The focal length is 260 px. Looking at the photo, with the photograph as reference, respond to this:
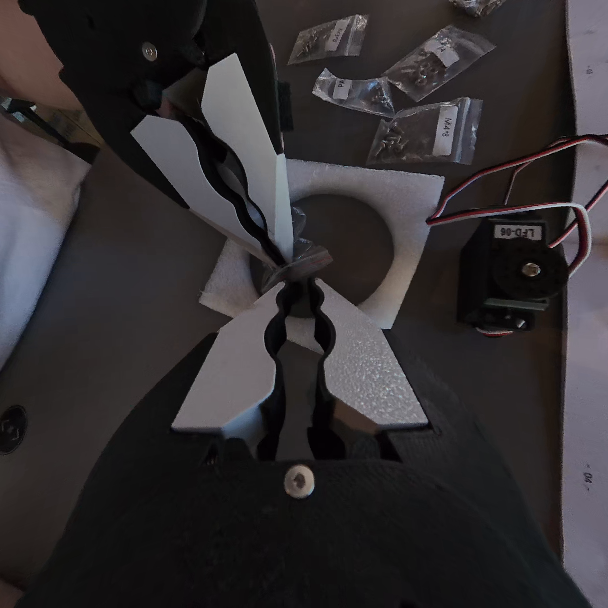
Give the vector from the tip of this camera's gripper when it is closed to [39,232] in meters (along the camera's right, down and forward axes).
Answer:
(-0.230, -0.049, 0.069)

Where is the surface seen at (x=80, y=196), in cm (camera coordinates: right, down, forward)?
(-22.5, -10.9, 25.7)

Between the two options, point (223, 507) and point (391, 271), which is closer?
point (223, 507)

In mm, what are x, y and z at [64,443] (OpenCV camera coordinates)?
(-171, 100, 182)

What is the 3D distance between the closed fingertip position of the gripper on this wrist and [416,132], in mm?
121

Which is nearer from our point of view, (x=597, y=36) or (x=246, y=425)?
(x=246, y=425)

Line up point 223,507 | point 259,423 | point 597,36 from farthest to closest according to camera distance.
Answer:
point 597,36 → point 259,423 → point 223,507

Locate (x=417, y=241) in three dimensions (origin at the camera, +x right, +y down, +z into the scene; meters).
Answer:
(0.063, -0.034, 0.140)

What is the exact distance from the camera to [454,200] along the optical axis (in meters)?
0.150

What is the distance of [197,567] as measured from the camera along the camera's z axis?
4.0cm

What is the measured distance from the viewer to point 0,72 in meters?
0.221

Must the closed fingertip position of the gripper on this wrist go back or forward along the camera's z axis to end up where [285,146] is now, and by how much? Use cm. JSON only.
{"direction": "forward", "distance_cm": 4.5}

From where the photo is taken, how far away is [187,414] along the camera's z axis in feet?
0.219

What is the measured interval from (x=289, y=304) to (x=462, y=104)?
16.1 cm

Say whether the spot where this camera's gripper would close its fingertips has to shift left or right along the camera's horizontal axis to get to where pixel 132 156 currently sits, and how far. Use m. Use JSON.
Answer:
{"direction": "left", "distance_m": 0.084}

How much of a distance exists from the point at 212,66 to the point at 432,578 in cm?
17.0

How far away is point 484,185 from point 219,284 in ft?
0.560

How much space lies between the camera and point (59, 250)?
9.49 inches

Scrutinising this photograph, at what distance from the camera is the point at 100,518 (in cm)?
4.9

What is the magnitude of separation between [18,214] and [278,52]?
0.861 ft

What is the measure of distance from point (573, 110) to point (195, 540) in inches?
9.78

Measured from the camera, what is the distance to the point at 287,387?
0.490ft

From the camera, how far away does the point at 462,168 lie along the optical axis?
154 mm

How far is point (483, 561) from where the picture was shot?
41mm

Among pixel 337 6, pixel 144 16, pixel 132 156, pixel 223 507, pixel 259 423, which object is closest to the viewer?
pixel 223 507

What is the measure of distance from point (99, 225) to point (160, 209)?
6.9cm

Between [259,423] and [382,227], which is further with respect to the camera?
[382,227]
